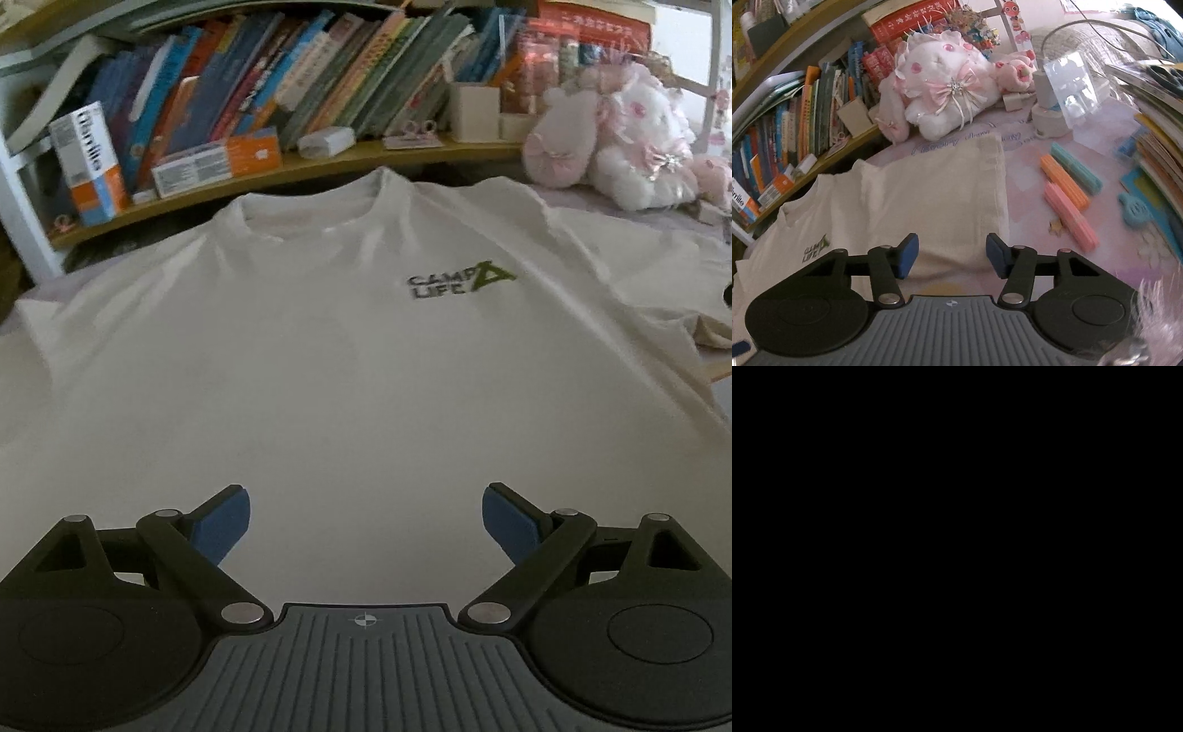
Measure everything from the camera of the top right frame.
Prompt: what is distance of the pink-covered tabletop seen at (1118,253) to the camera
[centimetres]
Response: About 11.9 cm from the camera.

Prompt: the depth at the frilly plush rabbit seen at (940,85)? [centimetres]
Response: About 29.7 cm from the camera.

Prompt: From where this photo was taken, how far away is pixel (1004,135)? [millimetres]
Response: Maybe 282 mm.

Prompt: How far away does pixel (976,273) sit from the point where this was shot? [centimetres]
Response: Approximately 16.3 cm.

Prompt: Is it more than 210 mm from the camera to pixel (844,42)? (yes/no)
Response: Yes.

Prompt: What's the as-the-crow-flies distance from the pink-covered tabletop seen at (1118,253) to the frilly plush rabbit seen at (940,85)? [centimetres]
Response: My estimate is 31.1 cm.

